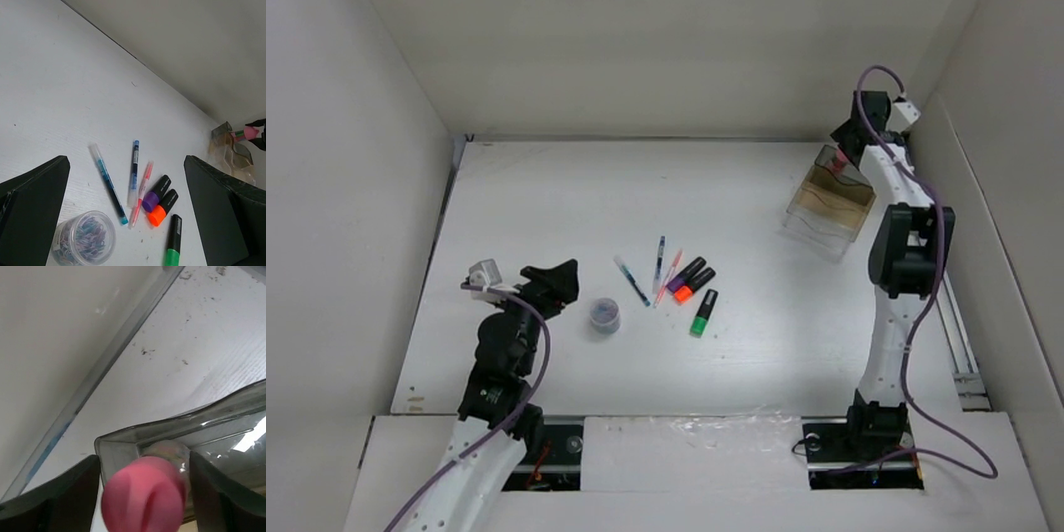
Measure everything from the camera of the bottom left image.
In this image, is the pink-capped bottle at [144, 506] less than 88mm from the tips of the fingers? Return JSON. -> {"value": true}
